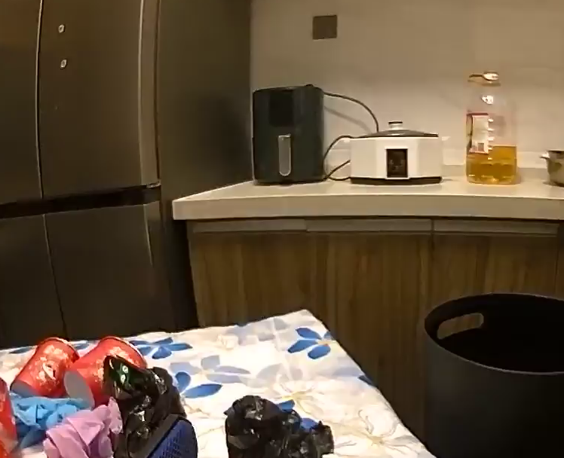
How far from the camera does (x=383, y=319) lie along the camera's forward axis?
3.436 feet

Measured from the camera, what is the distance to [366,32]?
4.787ft

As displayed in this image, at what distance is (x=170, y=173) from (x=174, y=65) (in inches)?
11.01

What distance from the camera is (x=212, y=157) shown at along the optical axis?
135.2cm

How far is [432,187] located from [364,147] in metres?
0.233

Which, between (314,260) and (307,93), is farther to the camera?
(307,93)

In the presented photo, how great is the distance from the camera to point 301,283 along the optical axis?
1.093 meters

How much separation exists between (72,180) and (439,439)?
40.64 inches

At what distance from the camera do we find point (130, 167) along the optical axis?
40.53 inches

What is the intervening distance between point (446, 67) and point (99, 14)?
3.517 feet

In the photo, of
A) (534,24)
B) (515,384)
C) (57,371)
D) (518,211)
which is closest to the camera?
(515,384)

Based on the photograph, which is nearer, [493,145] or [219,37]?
[493,145]

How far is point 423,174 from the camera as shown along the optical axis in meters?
1.207

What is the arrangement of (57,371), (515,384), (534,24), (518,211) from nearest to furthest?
(515,384), (57,371), (518,211), (534,24)

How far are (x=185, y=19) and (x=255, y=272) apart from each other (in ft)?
2.308

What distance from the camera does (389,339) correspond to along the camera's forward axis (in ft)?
3.449

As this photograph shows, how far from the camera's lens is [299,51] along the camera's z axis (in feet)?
5.048

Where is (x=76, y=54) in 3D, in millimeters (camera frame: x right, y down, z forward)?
(-537, -446, 1025)

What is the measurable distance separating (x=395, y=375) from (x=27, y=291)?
1083mm

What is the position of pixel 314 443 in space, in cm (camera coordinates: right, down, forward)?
(2.2, 17.3, 34.4)

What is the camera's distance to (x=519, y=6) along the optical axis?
4.191 ft

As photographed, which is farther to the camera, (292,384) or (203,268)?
(203,268)

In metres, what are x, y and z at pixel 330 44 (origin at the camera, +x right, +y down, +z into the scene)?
(0.141, -0.644, 1.503)
